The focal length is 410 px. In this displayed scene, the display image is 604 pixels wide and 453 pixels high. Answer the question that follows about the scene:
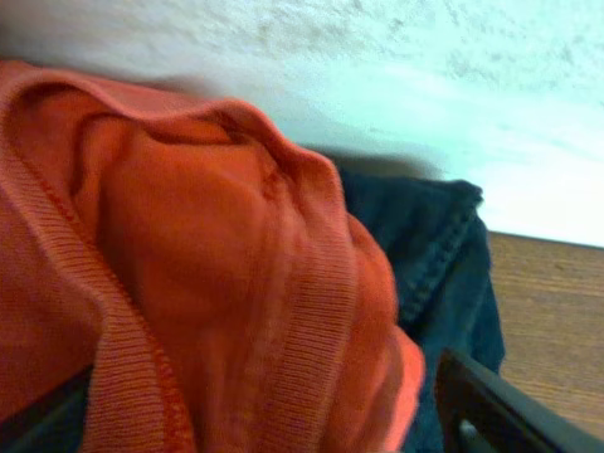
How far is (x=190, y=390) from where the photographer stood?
3.42 inches

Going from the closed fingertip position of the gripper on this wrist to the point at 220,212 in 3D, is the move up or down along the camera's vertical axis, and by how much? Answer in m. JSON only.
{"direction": "up", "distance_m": 0.038}

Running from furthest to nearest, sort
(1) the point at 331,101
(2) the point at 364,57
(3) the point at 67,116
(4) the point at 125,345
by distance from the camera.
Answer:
(1) the point at 331,101 > (2) the point at 364,57 > (3) the point at 67,116 > (4) the point at 125,345

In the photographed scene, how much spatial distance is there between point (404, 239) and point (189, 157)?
2.99 inches

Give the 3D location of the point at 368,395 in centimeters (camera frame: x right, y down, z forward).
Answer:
(1.4, 3.7, 8.9)

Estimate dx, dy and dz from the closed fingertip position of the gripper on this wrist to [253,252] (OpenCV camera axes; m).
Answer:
(-0.007, -0.028, 0.002)

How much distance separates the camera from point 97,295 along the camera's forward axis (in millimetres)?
84

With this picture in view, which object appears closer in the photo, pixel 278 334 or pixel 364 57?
pixel 278 334

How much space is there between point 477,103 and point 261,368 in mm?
119

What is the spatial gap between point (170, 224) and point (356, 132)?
0.097 meters

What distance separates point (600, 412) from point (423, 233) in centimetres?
17.1

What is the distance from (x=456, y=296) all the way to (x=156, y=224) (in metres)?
0.098

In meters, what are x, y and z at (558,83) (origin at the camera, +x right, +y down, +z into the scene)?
(0.083, -0.047, 0.135)

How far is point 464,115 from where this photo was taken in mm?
154

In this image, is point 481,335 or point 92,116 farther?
point 481,335

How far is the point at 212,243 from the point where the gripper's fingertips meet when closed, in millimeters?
34

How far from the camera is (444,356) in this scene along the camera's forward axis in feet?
0.305

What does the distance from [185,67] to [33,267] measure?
0.087m

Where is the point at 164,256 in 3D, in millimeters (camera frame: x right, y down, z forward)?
(-33, 7, 95)

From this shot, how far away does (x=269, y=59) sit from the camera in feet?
0.447

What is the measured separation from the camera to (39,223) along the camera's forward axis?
9.0 centimetres

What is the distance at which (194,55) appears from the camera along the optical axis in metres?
0.137

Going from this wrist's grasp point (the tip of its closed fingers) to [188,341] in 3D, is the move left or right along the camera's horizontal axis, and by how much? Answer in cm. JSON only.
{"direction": "left", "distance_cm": 2.1}

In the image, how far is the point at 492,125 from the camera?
0.158 meters

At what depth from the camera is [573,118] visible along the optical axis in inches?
5.91

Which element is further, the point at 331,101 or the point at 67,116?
the point at 331,101

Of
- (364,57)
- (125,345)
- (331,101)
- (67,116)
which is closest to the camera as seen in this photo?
(125,345)
